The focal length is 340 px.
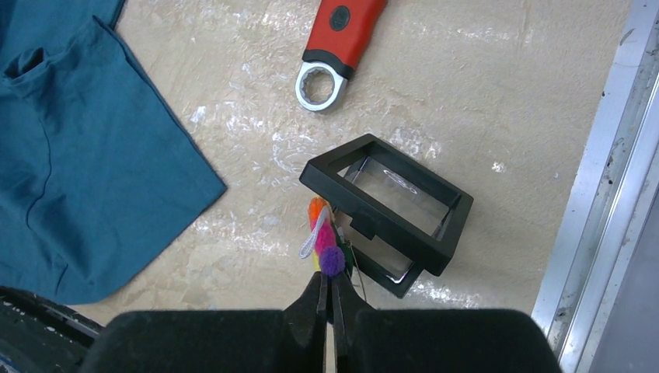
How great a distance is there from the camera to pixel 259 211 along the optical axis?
24.2cm

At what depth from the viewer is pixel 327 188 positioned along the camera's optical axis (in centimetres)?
13.8

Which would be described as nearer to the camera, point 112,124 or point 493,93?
point 493,93

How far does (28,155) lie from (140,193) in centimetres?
14.3

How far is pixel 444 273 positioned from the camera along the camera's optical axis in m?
0.201

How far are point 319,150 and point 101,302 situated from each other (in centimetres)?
25.3

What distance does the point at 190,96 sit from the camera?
0.254 meters

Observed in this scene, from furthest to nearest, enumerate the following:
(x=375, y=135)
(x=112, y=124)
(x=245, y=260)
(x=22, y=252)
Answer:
(x=22, y=252), (x=112, y=124), (x=245, y=260), (x=375, y=135)

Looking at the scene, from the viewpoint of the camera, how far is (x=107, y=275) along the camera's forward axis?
0.287 m

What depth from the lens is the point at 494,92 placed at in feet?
0.611

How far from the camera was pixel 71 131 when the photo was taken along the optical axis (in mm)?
297

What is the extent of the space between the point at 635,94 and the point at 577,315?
0.124 meters

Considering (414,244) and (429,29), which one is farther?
(429,29)

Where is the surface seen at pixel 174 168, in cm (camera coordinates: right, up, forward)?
(-12.5, 1.8, 26.0)

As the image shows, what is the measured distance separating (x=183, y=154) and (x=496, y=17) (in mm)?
228

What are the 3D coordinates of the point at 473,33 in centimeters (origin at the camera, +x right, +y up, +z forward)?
(7.8, 8.8, 18.8)

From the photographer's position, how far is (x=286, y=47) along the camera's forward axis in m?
0.225

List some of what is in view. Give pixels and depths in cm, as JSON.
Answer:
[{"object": "black frame box", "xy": [388, 210], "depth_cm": 13.3}, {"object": "brooch", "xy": [325, 238], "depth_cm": 14.9}, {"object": "metal rail", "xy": [615, 179], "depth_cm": 17.9}]
